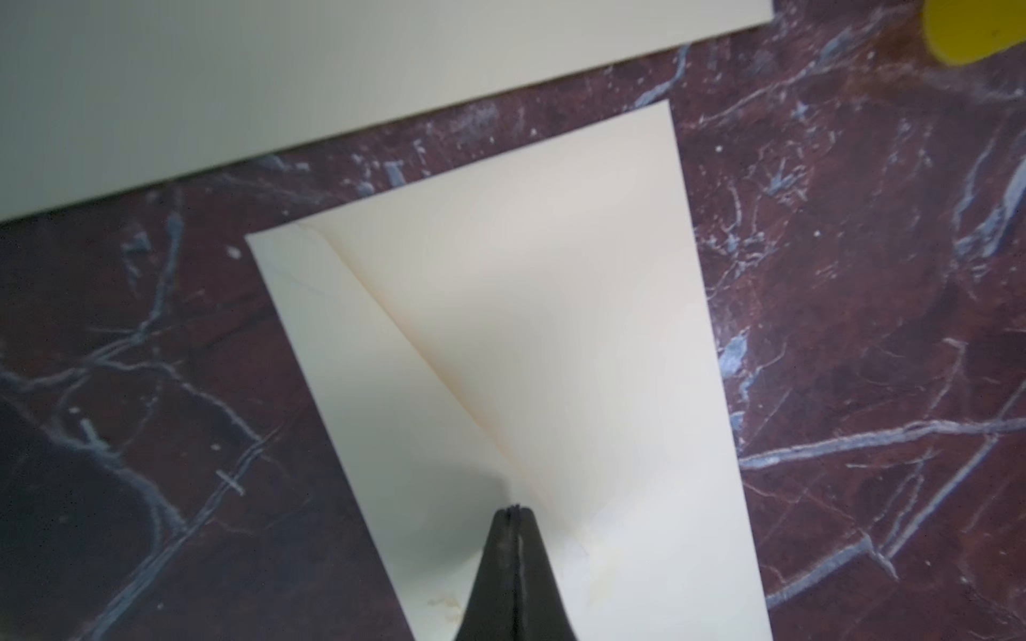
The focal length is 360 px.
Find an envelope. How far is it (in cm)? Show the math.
Pixel: (493, 310)
Endpoints: (353, 488), (718, 370)
Apparent size = √((718 - 353)² + (488 - 370)²) = 384 px
True size ≈ 11.1 cm
Distance from the camera = focal length × true size / apparent size = 360 × 11.1 / 384 = 10.4 cm
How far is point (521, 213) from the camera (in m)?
0.094
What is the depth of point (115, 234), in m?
0.087
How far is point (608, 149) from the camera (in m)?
0.094
